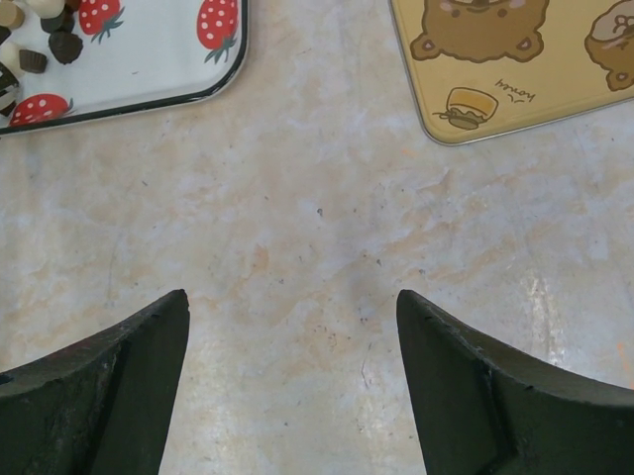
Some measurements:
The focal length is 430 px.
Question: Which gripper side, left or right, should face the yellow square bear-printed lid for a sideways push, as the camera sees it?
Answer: right

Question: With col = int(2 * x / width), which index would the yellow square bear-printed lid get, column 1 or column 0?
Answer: column 1

